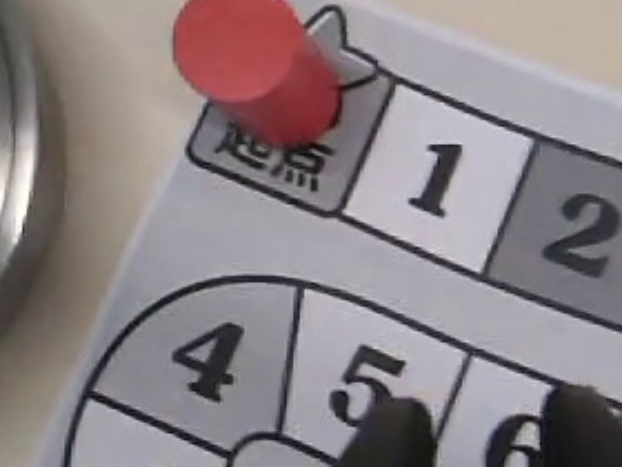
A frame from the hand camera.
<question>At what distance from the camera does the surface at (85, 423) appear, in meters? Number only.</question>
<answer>0.339</answer>
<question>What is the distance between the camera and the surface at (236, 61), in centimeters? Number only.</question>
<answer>28.8</answer>
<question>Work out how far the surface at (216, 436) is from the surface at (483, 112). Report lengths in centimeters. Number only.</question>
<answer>12.5</answer>
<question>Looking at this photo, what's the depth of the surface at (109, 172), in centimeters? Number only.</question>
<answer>35.1</answer>
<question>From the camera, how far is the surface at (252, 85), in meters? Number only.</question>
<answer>0.286</answer>
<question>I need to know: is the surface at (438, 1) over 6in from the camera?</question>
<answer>yep</answer>
